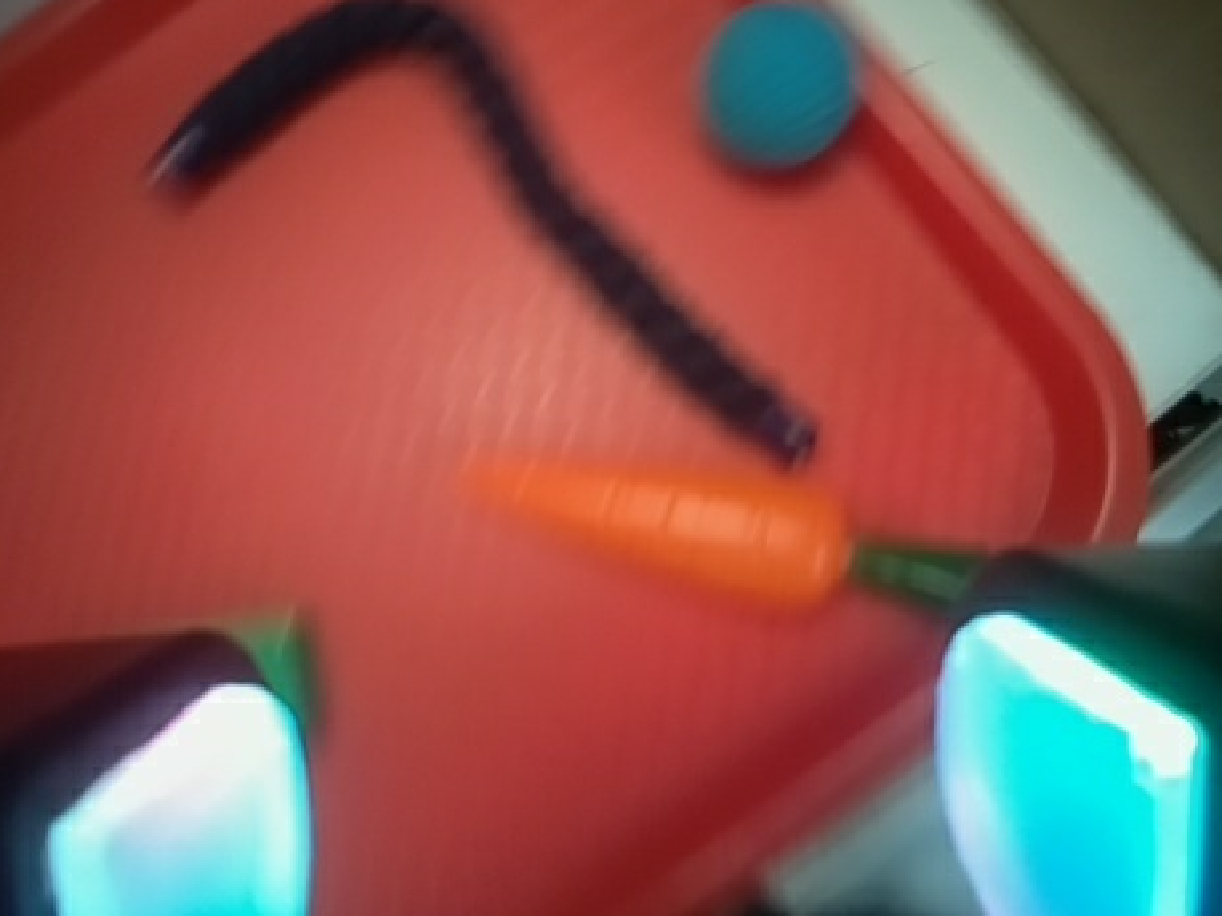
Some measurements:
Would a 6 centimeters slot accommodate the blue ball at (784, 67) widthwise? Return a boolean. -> true
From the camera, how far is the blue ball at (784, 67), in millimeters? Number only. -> 214
